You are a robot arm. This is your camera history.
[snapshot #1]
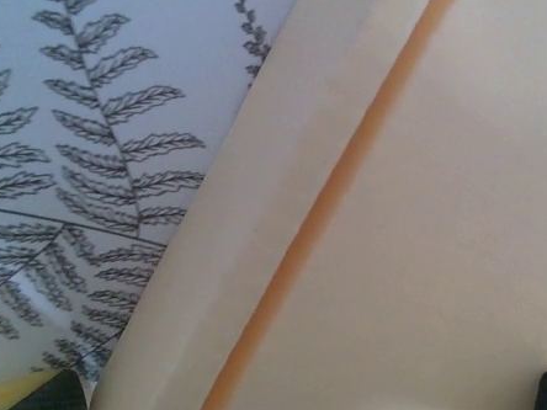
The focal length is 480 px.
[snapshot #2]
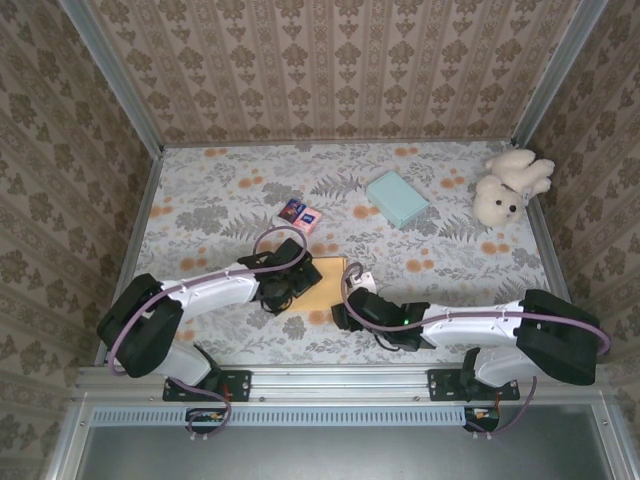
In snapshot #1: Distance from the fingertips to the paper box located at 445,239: 40 mm.
